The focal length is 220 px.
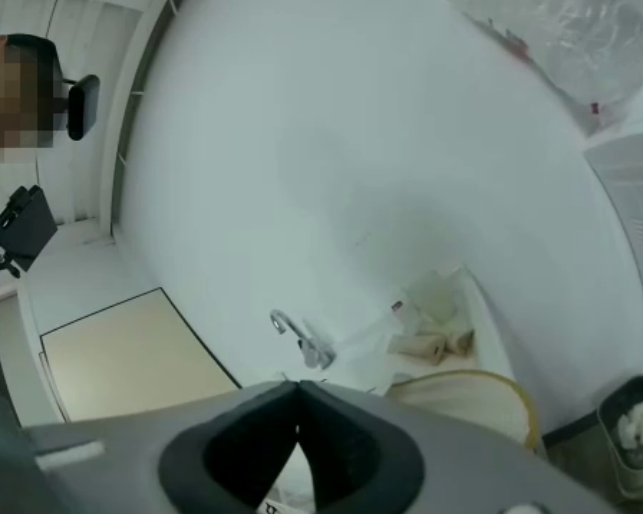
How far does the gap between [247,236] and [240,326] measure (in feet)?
1.515

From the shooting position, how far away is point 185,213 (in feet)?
3.169

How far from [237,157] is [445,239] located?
2.395ft

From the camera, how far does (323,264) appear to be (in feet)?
2.218

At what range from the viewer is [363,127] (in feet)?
1.712

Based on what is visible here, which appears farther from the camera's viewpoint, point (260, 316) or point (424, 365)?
point (260, 316)

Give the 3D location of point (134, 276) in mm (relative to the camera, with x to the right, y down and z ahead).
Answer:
(-1585, 143, 1447)

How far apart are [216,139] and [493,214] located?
955 millimetres

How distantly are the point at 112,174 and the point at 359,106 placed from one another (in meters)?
1.922

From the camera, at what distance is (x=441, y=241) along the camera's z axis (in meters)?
0.507

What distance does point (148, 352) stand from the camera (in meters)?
1.004

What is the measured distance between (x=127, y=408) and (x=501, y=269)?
66.12 inches

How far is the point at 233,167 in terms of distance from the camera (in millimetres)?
754

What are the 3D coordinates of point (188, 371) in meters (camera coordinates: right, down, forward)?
(-0.796, 0.688, 1.059)

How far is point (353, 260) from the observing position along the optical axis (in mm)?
626

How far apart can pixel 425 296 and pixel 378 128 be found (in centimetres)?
42.2

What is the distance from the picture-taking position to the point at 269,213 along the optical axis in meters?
0.725

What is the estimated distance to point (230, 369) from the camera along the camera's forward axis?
1138 millimetres

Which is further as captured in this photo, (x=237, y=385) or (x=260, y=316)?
(x=237, y=385)

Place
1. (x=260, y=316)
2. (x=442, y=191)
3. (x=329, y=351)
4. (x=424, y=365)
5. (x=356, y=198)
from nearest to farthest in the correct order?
(x=424, y=365), (x=442, y=191), (x=356, y=198), (x=329, y=351), (x=260, y=316)

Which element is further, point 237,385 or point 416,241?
point 237,385

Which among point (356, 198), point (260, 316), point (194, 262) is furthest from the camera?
point (194, 262)

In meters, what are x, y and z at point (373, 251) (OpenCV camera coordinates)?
(0.145, -0.015, 0.594)
